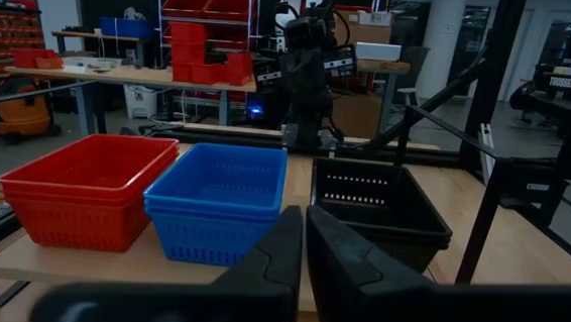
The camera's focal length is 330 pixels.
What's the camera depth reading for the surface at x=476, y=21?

4.29 m or so.

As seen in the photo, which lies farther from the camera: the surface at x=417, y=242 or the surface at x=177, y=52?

The surface at x=177, y=52 is further away.

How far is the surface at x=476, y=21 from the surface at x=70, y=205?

About 5.16 m.

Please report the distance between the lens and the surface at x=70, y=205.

I'd say 0.27 m.

